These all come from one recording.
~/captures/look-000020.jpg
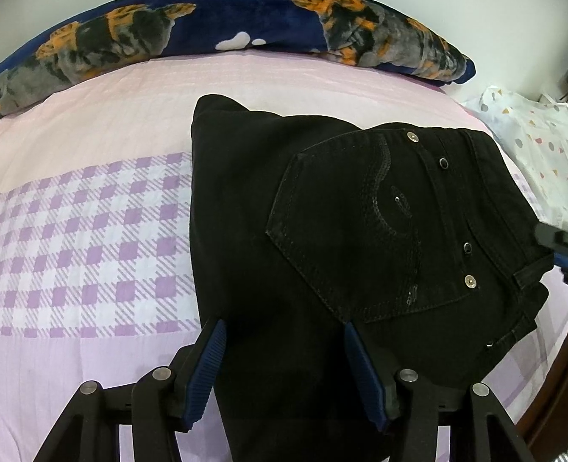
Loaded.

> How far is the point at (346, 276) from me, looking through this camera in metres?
0.137 metres
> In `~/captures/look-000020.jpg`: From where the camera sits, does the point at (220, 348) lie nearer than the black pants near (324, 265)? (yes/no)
Yes
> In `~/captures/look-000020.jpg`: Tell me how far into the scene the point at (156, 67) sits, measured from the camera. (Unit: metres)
0.275 metres
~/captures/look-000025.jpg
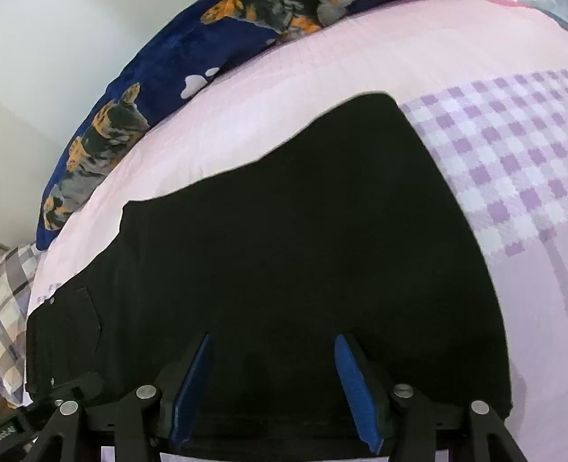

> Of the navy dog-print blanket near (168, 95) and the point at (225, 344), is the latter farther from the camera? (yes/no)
No
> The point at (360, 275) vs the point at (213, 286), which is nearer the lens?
The point at (360, 275)
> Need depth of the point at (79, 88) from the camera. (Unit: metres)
0.420 metres
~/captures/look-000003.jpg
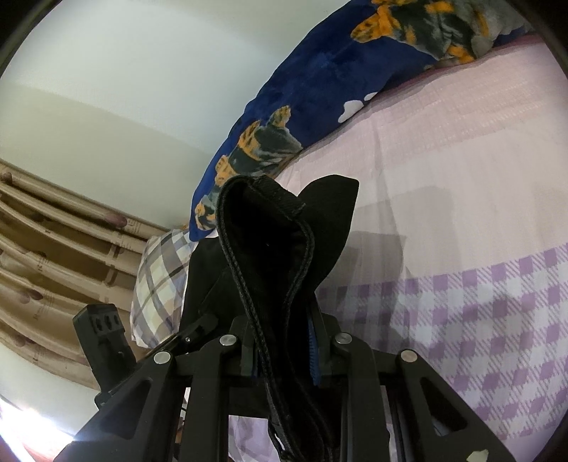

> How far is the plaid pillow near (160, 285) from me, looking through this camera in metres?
0.701 metres
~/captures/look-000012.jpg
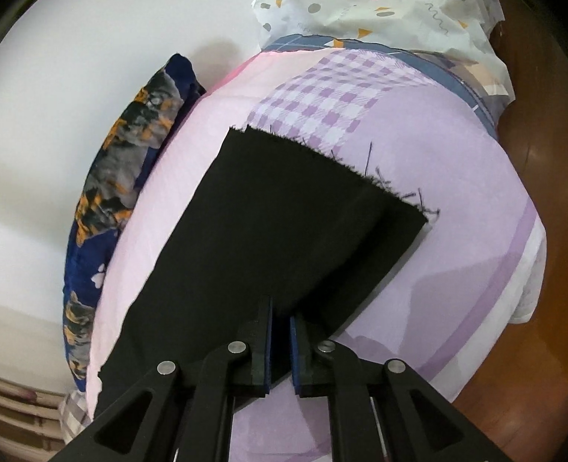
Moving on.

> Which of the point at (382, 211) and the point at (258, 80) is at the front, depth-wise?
The point at (382, 211)
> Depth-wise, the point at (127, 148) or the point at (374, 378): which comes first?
The point at (374, 378)
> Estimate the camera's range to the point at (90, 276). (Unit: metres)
0.400 metres
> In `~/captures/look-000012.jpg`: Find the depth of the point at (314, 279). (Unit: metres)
0.120 metres
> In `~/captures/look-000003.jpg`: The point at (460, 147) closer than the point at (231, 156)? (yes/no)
Yes
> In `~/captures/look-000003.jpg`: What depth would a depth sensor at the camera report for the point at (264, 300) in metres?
0.090 metres
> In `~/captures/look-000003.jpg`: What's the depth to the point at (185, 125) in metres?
0.472 metres
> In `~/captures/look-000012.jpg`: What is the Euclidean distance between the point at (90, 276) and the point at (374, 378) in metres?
0.606 metres
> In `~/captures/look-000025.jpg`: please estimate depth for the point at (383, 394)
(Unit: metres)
0.068 metres
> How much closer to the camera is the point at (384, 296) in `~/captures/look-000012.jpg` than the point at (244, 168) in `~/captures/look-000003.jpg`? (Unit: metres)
0.278 metres
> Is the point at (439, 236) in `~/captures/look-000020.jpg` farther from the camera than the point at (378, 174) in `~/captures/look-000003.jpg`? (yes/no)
No
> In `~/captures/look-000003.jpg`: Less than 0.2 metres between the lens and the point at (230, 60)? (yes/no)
No
